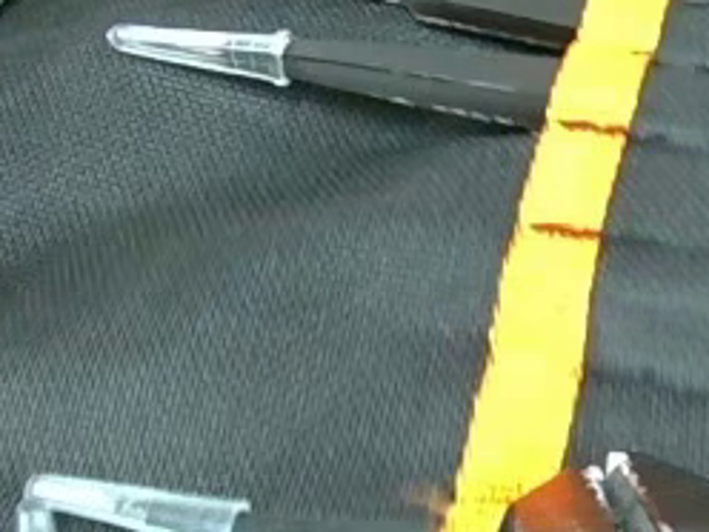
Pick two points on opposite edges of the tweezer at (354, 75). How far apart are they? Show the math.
True size: about 5.6 cm
Endpoints: (136, 56), (549, 92)
Size in pixels = sqrt((549 - 136)^2 + (92 - 56)^2) = 415 px
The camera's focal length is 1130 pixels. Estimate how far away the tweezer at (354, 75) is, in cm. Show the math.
Distance = focal length * true size / size in pixels = 1130 * 5.6 / 415 = 15.2 cm
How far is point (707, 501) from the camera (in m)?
0.09
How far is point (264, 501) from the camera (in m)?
0.11
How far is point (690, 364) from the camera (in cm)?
11.6
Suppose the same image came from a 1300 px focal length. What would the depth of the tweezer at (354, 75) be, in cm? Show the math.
Distance = focal length * true size / size in pixels = 1300 * 5.6 / 415 = 17.5 cm
